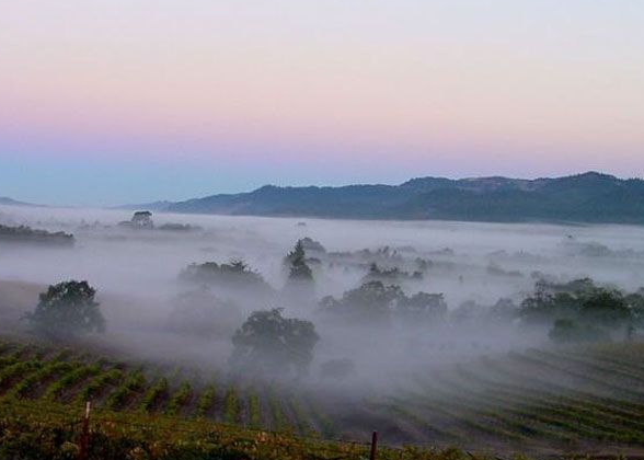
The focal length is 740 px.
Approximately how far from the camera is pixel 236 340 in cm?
6285

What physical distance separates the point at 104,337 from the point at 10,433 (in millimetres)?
56690

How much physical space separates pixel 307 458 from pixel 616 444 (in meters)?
27.6

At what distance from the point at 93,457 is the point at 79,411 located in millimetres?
12544

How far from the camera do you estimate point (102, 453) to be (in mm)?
17649

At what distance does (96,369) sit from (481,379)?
28.3 meters

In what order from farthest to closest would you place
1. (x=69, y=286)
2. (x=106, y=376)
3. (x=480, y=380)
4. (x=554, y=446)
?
1. (x=69, y=286)
2. (x=480, y=380)
3. (x=106, y=376)
4. (x=554, y=446)

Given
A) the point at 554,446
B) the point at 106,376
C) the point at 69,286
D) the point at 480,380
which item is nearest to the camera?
the point at 554,446

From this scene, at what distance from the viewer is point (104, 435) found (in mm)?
17711

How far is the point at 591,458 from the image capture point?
32.8 meters

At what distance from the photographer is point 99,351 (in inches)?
2503

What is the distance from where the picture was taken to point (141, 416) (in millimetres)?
30364

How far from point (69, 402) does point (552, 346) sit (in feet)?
137

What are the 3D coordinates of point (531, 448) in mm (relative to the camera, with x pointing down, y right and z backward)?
(10969, 10509, -37357)

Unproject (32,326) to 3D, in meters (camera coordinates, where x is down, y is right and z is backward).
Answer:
(9.26, -27.64, -69.98)

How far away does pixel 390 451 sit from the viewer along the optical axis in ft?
60.7

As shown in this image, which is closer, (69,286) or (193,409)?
(193,409)

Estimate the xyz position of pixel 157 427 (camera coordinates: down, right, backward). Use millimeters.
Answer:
(6195, -5163, -22993)

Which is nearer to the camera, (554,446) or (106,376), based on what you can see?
(554,446)

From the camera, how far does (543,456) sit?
35.0 m

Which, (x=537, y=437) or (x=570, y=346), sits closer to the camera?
(x=537, y=437)

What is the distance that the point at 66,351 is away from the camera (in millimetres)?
59538

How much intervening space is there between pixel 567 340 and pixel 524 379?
15.1m
